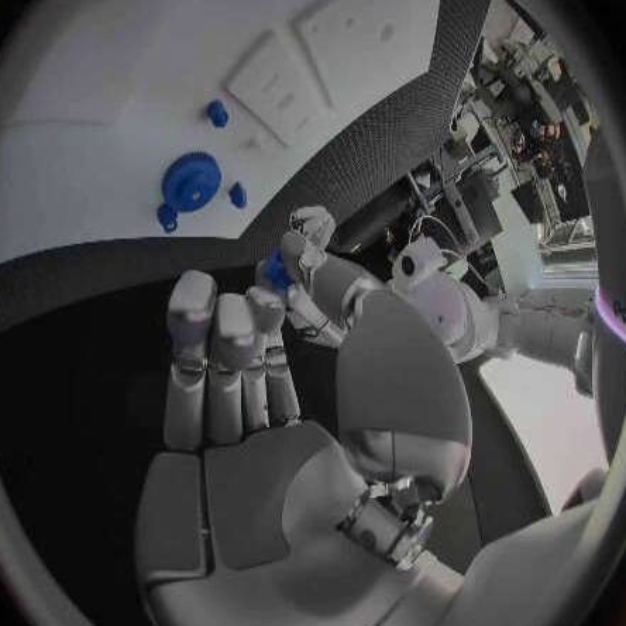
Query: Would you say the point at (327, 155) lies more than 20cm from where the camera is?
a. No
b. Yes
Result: b.
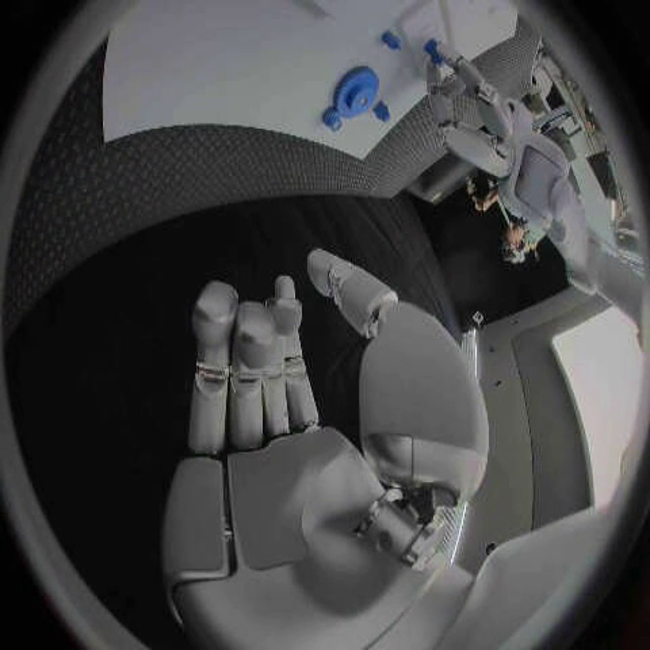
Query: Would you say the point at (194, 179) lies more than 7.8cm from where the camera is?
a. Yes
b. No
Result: a.
